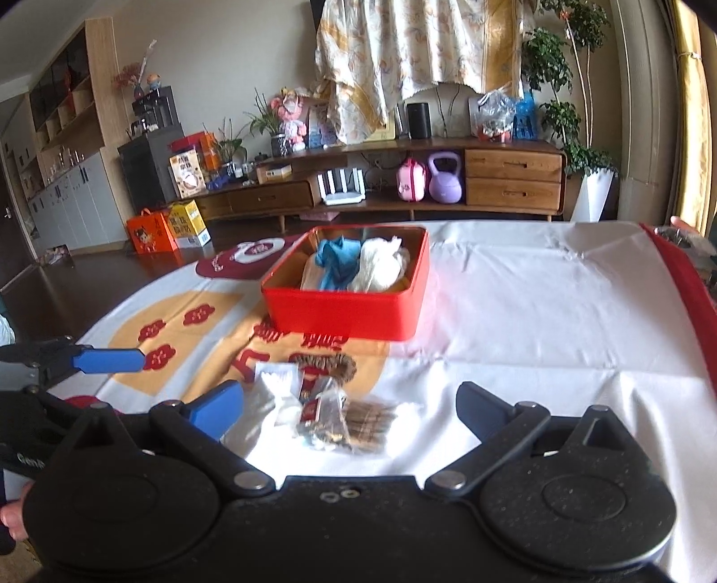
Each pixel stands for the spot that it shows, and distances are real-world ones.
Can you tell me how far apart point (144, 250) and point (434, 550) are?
112.02 inches

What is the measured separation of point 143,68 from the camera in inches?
68.87

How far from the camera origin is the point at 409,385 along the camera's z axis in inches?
12.14

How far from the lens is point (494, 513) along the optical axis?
44 millimetres

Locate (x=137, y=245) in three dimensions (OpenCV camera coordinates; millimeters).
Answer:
(-1742, -491, 2283)

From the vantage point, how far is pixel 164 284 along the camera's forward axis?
23.54 inches

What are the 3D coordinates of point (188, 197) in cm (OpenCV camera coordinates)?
(-114.3, -75.9, 205.6)

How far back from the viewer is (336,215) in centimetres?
209.1

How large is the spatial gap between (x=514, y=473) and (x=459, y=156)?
1.700 m

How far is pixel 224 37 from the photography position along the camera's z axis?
160.1 cm

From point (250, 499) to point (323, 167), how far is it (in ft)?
6.516

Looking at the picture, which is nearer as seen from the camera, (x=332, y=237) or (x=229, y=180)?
(x=332, y=237)

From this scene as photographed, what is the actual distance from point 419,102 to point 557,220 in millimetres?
987

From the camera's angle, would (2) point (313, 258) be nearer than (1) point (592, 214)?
Yes

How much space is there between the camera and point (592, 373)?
26.5 centimetres

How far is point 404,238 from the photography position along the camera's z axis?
0.484 metres

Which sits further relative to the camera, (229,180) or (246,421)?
(229,180)

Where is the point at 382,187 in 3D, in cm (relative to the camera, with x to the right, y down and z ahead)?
(18.9, -72.1, 195.5)

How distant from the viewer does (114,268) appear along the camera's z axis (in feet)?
7.221

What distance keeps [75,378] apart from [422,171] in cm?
167.4

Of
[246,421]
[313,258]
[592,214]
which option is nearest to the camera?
[246,421]

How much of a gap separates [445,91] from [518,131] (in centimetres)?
46.6

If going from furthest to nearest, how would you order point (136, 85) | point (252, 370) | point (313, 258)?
point (136, 85), point (313, 258), point (252, 370)
